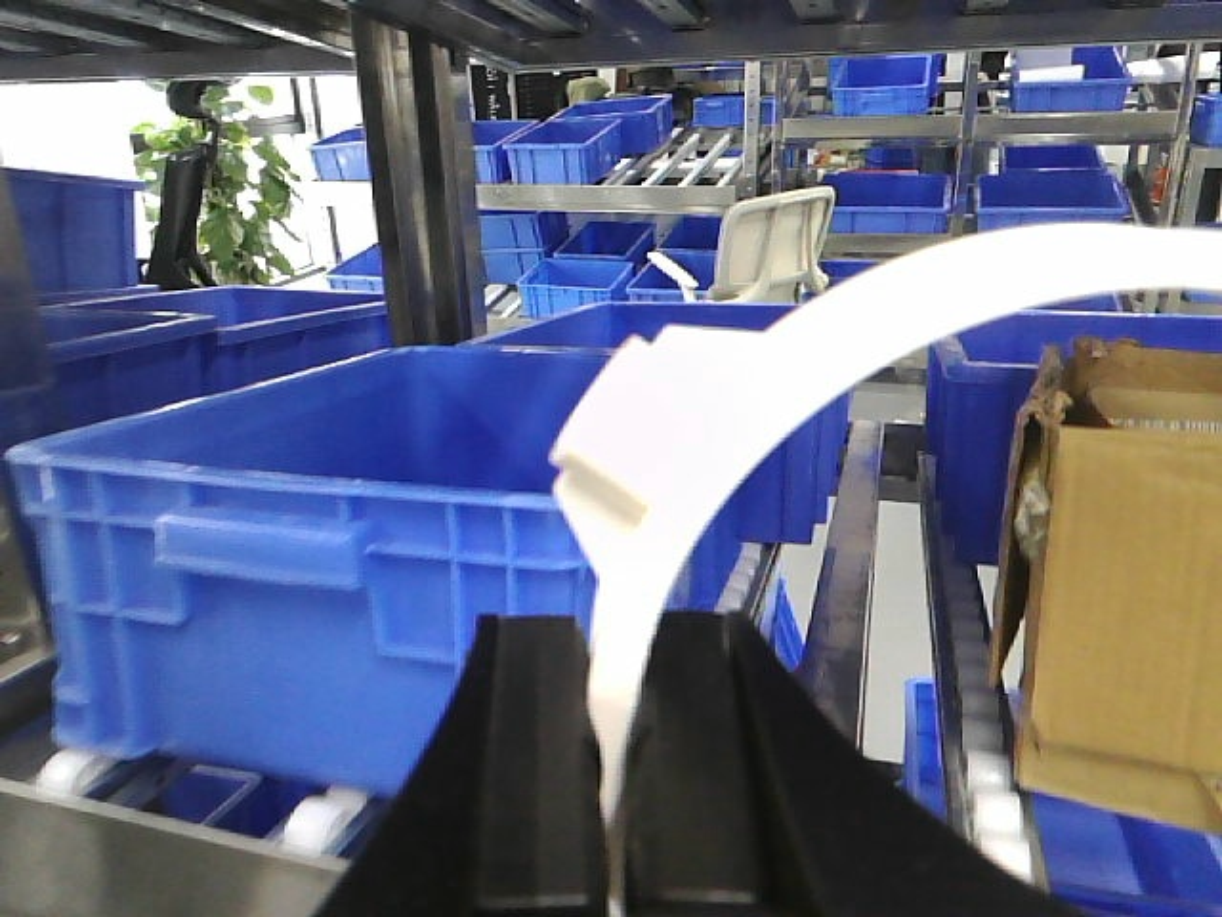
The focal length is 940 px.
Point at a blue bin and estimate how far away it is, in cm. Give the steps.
Position in the image: (79, 220)
Opposite edges: (68, 290), (72, 175)
Size in the image = sqrt((72 - 68)^2 + (290 - 175)^2) = 115 px
True size: about 14.3 cm
Distance from the camera = focal length * true size / size in the image = 940 * 14.3 / 115 = 116.9 cm
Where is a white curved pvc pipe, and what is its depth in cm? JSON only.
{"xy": [684, 409], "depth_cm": 10.8}
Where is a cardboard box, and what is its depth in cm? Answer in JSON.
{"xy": [1114, 505], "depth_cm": 42.0}
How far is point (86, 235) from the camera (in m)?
1.222
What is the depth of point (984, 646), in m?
0.624
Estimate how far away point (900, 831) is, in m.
0.075
